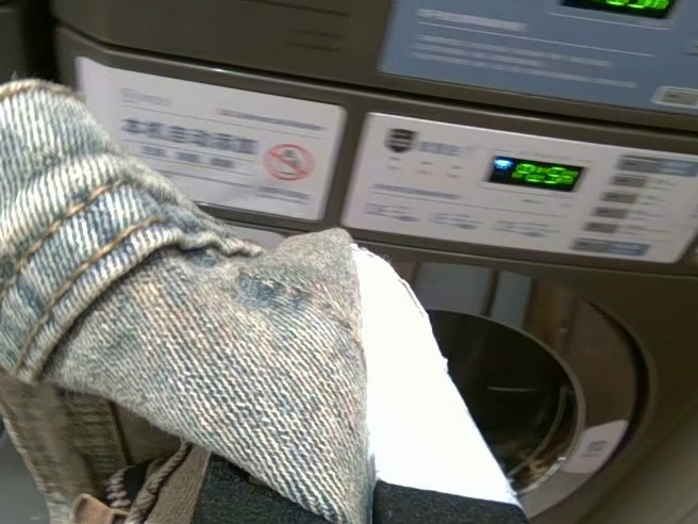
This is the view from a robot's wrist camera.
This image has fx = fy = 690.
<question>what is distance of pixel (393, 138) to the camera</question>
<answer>About 51.1 centimetres</answer>
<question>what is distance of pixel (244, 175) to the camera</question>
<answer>About 53.2 centimetres</answer>
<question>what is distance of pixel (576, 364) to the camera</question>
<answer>About 72.9 centimetres</answer>
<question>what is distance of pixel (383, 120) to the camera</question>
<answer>About 50.1 centimetres</answer>
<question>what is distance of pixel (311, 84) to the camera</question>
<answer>About 48.3 centimetres</answer>
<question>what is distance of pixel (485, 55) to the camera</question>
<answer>About 47.0 centimetres</answer>
